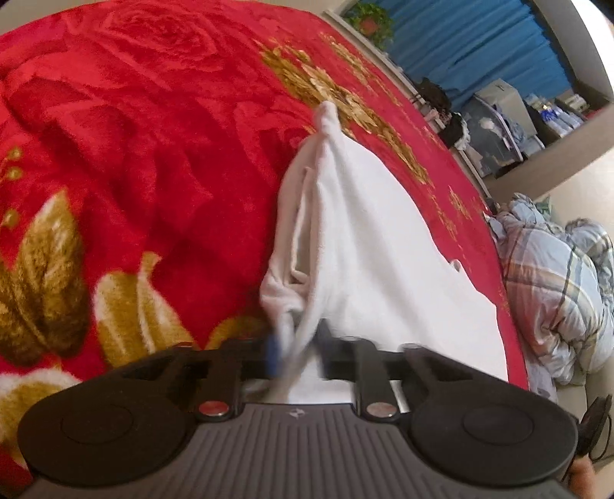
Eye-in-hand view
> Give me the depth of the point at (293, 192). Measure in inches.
7.7
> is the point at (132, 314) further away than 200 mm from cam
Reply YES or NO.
NO.
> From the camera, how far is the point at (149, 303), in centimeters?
12.3
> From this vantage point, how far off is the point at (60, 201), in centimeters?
10.5
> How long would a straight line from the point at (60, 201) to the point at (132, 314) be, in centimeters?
7.1
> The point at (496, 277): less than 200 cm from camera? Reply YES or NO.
YES.
